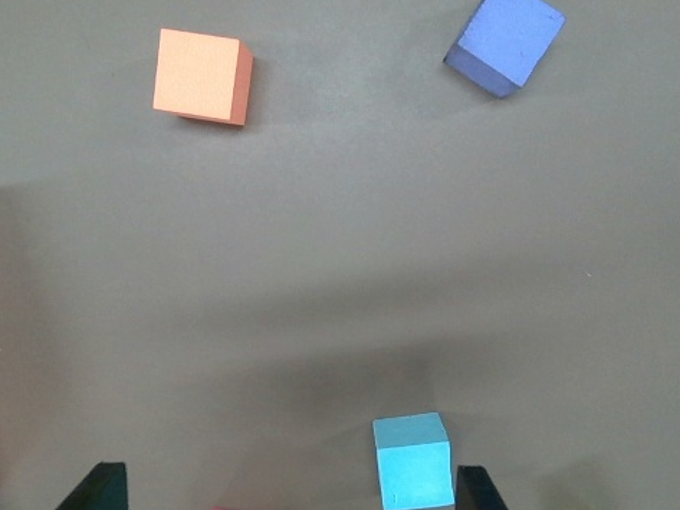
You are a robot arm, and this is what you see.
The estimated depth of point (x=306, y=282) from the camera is 51 cm.
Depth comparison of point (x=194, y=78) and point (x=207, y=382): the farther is point (x=207, y=382).
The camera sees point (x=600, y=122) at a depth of 48 cm.
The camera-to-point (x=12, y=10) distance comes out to 47 cm.
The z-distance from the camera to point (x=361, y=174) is 49 cm.
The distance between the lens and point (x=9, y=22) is 47 cm.
